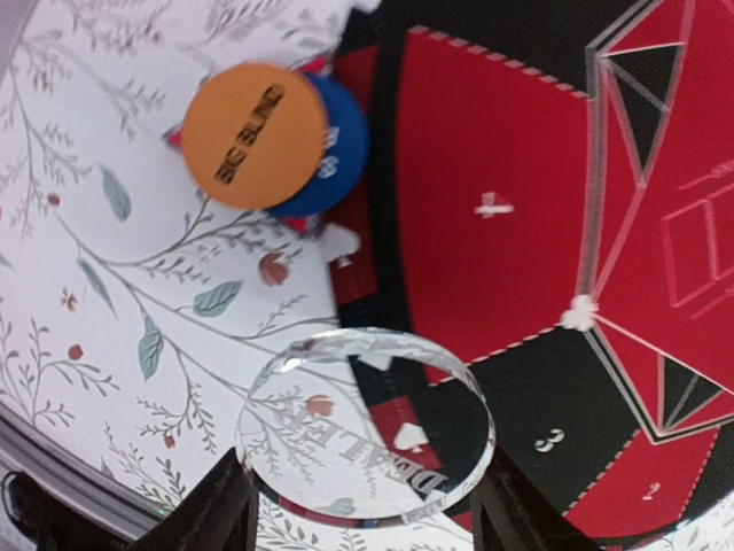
Input: Distance of the surface at 371,238 from the lens (centimeters)?
Output: 13.9 cm.
Input: how far away is the surface at 65,440 from the camera in this shot
Measure in centimeters.
Output: 15.7 cm.
Input: Which of these two is further from the camera: the surface at 291,201, the surface at 476,331?
Output: The surface at 476,331.
